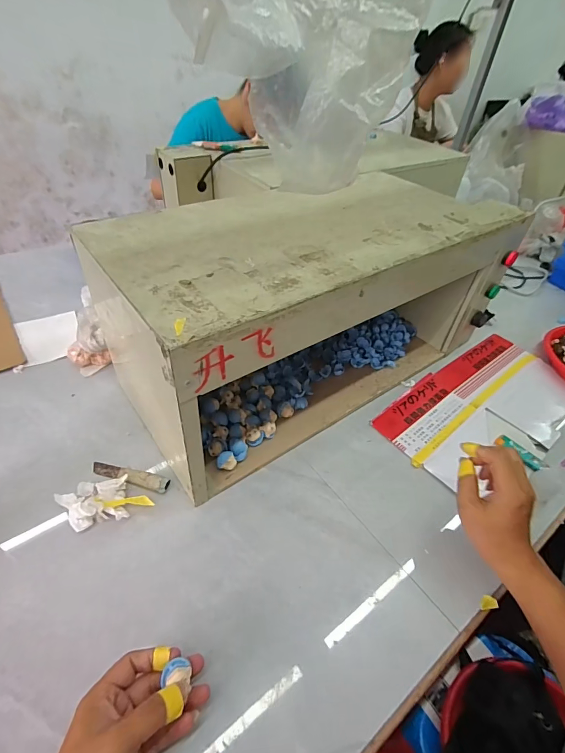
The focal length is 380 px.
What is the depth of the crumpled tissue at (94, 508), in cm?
49.2
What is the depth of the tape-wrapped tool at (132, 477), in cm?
53.8
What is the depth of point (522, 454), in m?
0.591
